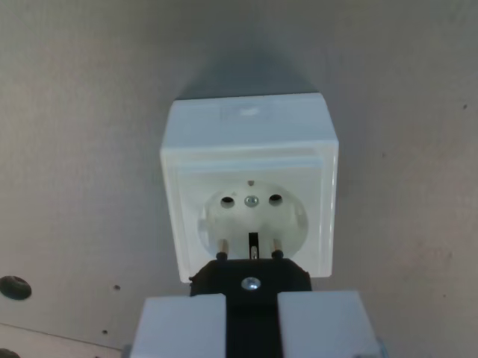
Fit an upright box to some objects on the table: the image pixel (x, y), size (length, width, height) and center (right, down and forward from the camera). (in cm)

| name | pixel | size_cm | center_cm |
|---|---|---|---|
| white power socket | [234, 169] | [5.9, 5.7, 5.1] | [0.5, 0.1, 18.4] |

